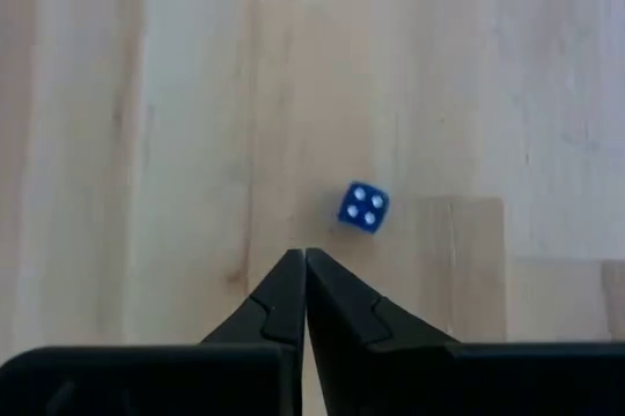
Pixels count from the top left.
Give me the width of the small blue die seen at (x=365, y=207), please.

I'd estimate 15mm.

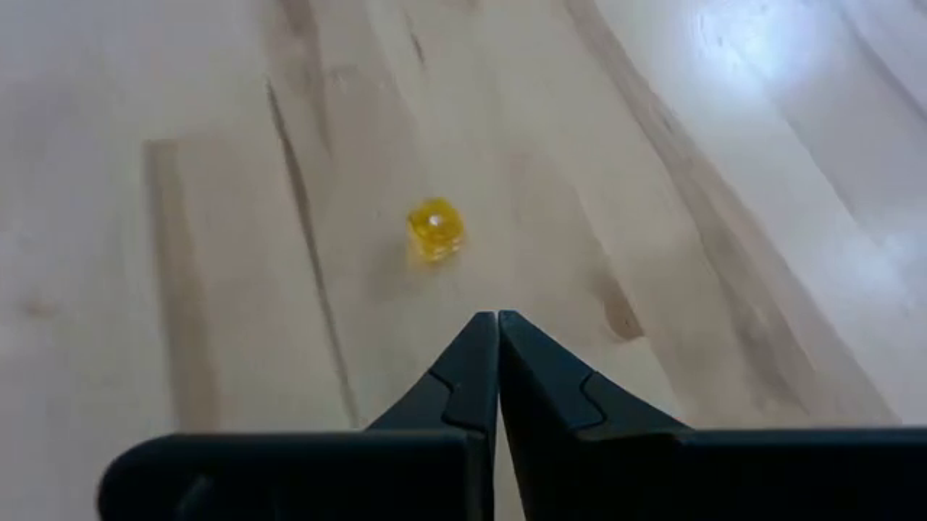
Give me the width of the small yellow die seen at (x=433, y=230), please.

I'd estimate 16mm.

